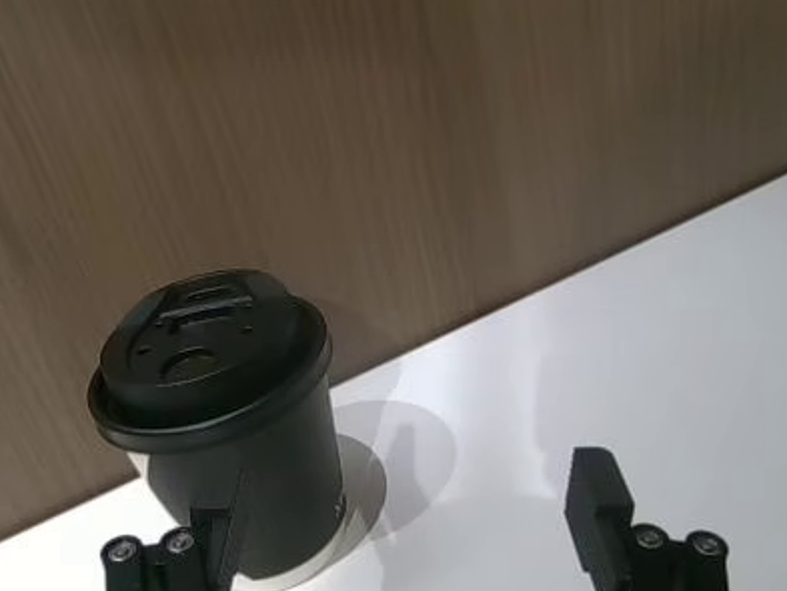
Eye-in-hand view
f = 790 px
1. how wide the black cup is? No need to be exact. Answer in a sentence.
That'd be about 11cm.
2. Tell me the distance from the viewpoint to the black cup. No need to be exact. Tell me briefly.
26cm, roughly.
